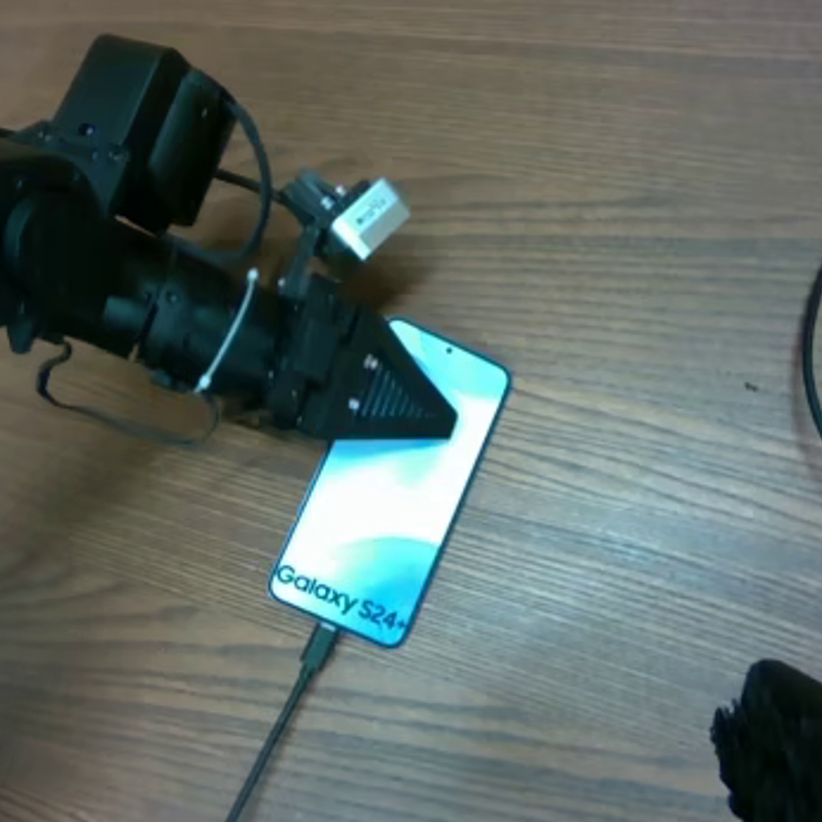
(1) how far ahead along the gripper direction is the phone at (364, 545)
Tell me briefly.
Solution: 0.271 m.
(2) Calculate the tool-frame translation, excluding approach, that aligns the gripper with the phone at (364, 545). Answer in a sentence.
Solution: The gripper should go 0.003 m to the left and 0.160 m down.
